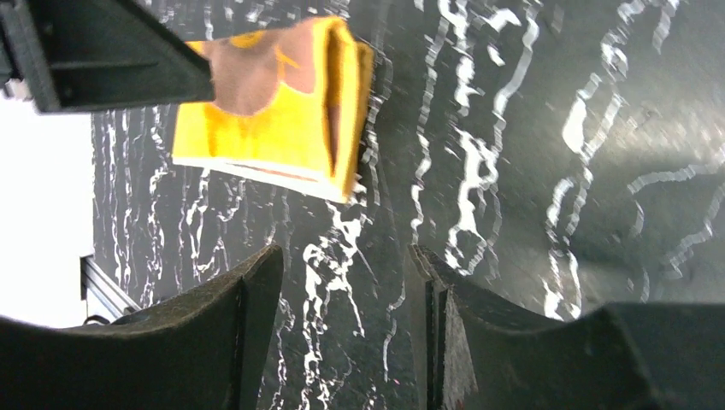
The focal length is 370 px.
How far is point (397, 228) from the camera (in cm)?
27.6
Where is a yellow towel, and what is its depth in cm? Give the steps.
Pixel: (275, 132)
Edges: (261, 180), (284, 29)
Apparent size = √((284 − 261)² + (180 − 29)²) = 153 px
Physical size ≈ 13.4 cm
Distance = focal length × physical size ÷ apparent size = 370 × 13.4 ÷ 153 = 32.4 cm
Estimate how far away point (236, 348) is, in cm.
8.7
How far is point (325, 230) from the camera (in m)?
0.321
